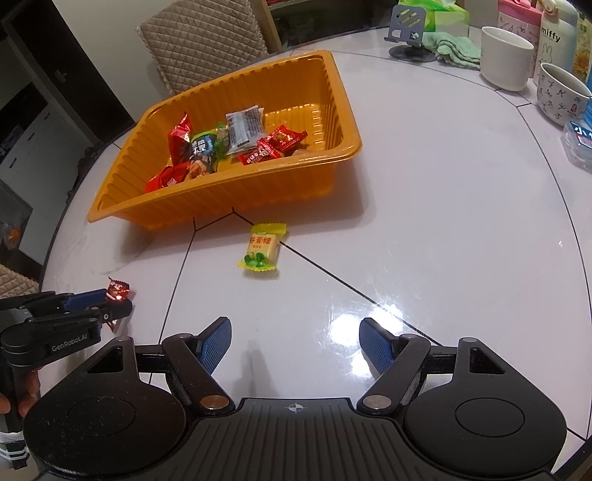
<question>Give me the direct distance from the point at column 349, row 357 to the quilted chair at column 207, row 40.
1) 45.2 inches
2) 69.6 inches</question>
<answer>1</answer>
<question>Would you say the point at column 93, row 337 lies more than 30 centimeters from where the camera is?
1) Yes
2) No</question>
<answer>2</answer>
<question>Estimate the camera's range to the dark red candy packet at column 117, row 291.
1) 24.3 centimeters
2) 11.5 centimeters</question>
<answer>1</answer>
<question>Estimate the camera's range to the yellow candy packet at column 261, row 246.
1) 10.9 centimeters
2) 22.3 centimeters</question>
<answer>2</answer>
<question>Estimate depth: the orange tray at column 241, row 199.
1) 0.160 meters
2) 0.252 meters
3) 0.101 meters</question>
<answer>2</answer>
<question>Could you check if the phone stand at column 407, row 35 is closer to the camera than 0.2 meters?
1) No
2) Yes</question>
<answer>1</answer>
